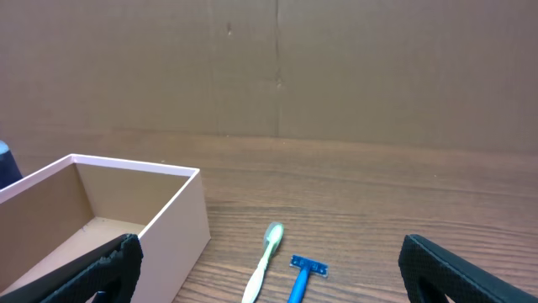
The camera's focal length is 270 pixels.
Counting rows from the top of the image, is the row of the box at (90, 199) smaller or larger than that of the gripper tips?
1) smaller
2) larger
1)

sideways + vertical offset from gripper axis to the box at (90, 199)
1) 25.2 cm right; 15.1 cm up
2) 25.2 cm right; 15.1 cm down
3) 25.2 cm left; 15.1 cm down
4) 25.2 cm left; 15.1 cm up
3)

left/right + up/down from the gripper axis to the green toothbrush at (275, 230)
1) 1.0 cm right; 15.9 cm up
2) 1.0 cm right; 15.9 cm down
2)

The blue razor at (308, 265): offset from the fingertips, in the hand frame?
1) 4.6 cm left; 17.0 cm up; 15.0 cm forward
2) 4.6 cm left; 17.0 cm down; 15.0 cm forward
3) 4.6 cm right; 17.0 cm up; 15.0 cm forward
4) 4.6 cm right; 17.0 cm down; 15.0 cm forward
4)

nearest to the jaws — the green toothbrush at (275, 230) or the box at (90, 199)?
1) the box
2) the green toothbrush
2)

